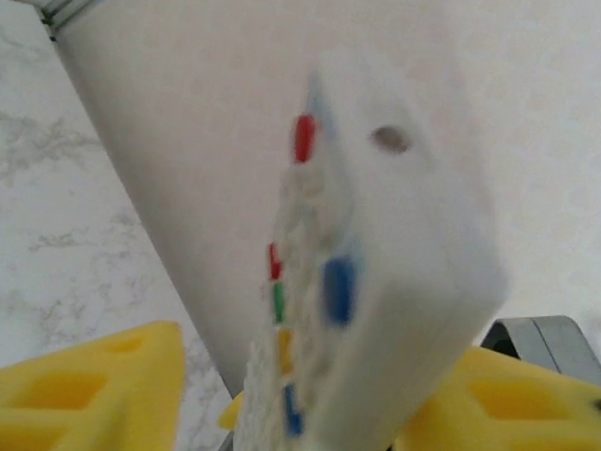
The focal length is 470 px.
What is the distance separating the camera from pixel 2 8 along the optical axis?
606mm

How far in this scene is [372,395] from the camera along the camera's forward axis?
0.07m

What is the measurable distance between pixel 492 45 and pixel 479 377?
0.60 metres

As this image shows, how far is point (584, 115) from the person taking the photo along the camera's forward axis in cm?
57.5

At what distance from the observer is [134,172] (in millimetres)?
740

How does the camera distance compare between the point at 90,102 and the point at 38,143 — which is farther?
the point at 90,102

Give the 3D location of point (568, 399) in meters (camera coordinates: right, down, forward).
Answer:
(0.037, 0.024, 0.068)

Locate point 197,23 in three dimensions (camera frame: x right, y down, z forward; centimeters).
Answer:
(-15.4, -30.3, 67.8)

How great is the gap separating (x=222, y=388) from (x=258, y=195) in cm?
30.6

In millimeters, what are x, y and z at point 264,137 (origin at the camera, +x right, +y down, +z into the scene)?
(-54, -131, 692)

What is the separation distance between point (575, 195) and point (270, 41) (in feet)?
1.49

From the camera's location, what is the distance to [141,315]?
63.4cm

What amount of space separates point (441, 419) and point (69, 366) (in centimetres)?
5.6

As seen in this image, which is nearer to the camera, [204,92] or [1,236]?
[1,236]

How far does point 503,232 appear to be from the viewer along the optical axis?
635mm

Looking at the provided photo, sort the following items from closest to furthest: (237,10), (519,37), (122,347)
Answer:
(122,347)
(519,37)
(237,10)

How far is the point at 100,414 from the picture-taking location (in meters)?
0.06

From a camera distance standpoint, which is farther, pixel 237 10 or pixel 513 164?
pixel 237 10

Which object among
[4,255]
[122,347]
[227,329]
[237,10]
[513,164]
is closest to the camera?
[122,347]

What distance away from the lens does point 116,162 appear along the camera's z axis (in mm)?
718

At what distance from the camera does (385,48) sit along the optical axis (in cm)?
61.6

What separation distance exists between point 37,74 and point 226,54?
0.871ft

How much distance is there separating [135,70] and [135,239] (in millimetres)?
271
